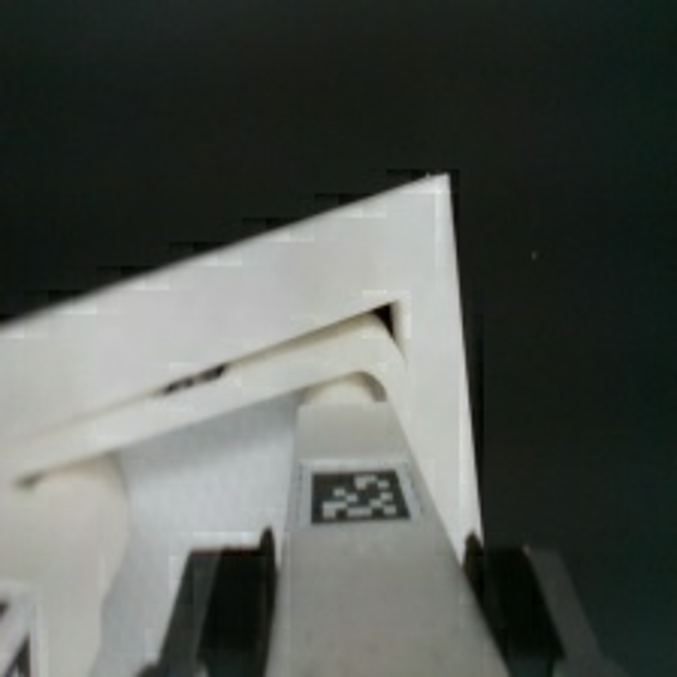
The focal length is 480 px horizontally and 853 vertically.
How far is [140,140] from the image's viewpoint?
18.3cm

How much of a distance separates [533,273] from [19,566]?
189 mm

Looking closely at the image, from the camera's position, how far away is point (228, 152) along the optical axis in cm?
18.5

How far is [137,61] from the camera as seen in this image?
0.592ft

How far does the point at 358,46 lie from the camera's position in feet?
0.61

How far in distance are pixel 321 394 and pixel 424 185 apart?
55 mm

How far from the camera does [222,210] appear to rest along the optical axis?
0.19 meters

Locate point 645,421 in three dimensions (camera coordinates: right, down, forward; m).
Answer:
(0.129, 0.021, 0.205)

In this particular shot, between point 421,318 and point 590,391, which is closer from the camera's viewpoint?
point 421,318

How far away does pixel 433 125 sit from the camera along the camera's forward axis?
0.620ft

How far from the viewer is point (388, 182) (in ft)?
0.62

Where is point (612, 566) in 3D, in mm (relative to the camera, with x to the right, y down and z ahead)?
(118, 58, 210)

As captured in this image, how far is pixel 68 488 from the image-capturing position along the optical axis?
0.554ft

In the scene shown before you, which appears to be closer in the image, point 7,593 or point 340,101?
point 7,593

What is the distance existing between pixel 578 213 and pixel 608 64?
0.03 metres

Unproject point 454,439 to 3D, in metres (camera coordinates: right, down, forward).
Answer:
(0.040, 0.021, 0.171)

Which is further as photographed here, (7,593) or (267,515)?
(267,515)

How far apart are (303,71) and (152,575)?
0.429 ft

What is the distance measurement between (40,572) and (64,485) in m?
0.04

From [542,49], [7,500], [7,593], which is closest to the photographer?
[7,593]

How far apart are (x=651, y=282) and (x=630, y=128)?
0.122ft

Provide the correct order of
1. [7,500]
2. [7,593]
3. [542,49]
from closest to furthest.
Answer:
[7,593]
[7,500]
[542,49]

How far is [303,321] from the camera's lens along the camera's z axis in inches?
6.49
